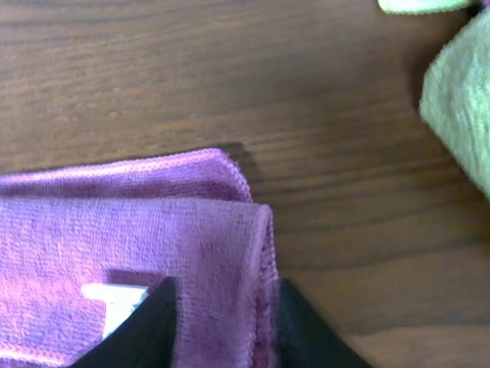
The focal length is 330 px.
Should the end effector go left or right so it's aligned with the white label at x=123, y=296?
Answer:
Left.
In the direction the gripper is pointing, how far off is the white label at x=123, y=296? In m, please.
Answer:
Roughly 0.017 meters.
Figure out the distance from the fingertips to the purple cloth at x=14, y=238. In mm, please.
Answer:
Roughly 87 millimeters.
